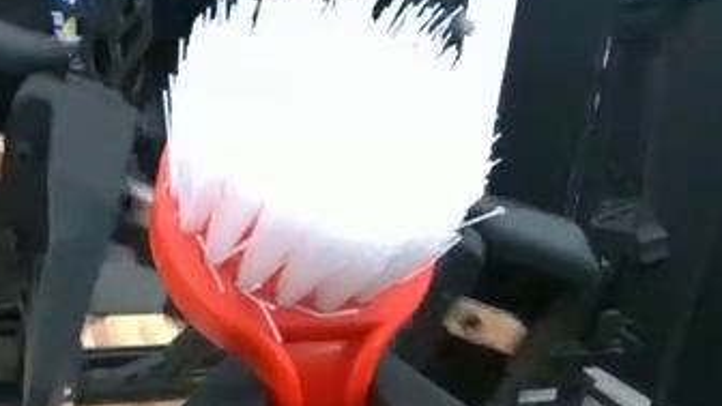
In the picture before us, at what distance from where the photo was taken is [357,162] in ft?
0.29

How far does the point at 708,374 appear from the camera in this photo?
229.9 centimetres

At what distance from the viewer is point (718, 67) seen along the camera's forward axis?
2.26 m

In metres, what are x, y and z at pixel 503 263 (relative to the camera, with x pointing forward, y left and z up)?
(0.210, -0.040, -0.018)

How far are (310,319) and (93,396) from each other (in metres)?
0.54

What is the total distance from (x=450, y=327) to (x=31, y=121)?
0.13 meters

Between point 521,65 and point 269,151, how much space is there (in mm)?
2958

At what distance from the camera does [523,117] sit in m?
2.92

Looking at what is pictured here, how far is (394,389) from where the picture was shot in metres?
0.09

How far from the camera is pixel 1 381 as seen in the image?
52.1 centimetres

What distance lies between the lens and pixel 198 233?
0.09m

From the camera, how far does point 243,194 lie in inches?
3.23

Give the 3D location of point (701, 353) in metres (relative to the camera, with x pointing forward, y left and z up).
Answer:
(2.312, -1.039, -0.472)

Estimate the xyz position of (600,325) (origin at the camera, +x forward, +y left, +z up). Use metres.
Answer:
(0.758, -0.243, -0.128)

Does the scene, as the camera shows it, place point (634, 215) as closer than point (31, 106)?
No

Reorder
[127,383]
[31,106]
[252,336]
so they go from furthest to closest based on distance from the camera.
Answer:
[127,383] → [31,106] → [252,336]

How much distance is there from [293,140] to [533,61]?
2.91 meters

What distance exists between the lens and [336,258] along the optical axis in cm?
8.4

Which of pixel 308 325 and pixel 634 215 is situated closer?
pixel 308 325

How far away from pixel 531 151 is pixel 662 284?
2.400ft

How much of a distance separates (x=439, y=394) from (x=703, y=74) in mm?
2461

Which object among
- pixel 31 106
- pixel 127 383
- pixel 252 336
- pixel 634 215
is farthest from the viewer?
pixel 634 215

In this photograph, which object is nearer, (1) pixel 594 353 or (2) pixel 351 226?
(2) pixel 351 226
